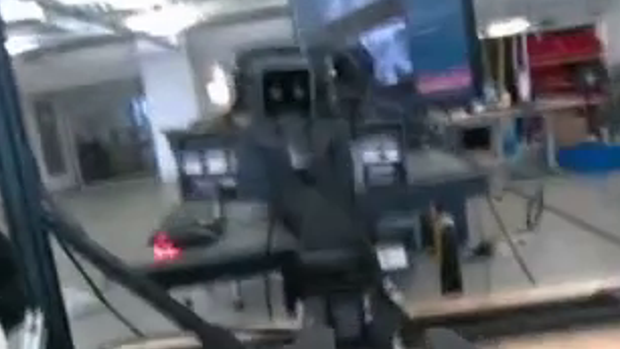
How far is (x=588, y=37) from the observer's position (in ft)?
16.667

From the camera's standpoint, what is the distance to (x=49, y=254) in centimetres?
77.0

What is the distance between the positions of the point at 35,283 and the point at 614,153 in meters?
5.241

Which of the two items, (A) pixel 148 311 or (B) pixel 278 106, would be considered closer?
(B) pixel 278 106

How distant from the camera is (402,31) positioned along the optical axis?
1.207m

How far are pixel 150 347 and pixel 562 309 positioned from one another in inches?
20.70

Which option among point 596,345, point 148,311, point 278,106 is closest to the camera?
point 278,106

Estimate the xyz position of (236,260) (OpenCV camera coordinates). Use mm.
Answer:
(-129, 152, 1144)

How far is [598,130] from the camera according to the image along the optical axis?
5257mm

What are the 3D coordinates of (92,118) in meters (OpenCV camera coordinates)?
(-1.563, -0.391, 4.792)

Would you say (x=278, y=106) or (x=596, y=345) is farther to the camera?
(x=596, y=345)

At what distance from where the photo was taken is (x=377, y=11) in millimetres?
1263

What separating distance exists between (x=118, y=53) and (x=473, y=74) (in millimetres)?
4080

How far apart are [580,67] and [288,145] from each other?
517.7 cm

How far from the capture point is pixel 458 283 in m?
1.642

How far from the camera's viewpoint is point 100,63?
4.751 metres

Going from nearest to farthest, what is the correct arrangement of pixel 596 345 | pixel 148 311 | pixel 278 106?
pixel 278 106
pixel 596 345
pixel 148 311

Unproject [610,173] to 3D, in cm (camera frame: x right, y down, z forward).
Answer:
(242.8, -0.4, 529.1)

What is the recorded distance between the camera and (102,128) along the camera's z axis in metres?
4.813

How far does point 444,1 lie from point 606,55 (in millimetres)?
4563

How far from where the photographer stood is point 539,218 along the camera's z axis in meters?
4.791

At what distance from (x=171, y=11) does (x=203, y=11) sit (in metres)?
0.224
